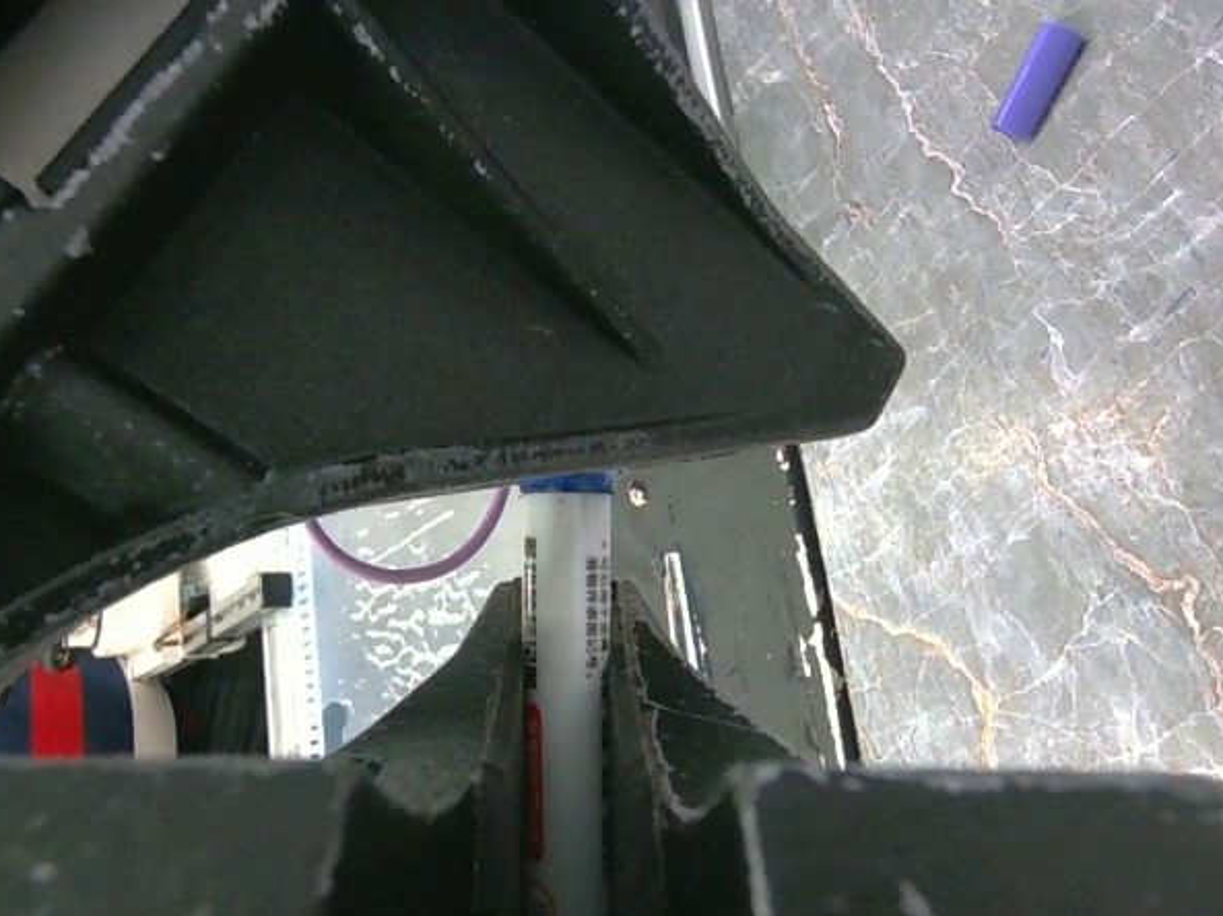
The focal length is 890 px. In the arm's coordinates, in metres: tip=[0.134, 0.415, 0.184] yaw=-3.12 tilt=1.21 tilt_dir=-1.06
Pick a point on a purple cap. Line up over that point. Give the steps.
Purple cap: at (1056, 46)
Spot straight below the gripper: (1038, 588)
Error right in the picture ≈ 0.015 m
Error up in the picture ≈ 0.156 m
Picture right, in the arm's axes = (cos(yaw), sin(yaw)) = (cos(-3.12), sin(-3.12)) = (-1.000, -0.022)
Picture up, in the arm's axes = (-sin(yaw), cos(yaw)) = (0.022, -1.000)
Move = error right × picture right + error up × picture up = 0.015 × (-1.000, -0.022) + 0.156 × (0.022, -1.000) = (-0.012, -0.156) m
Goal = tip + move = (0.134, 0.415) + (-0.012, -0.156) = (0.122, 0.259) m
Length of the move = √((-0.012)² + (-0.156)²) = 0.156 m
Lined up already (within 0.02 m)? 0.156 ≥ 0.02, so no
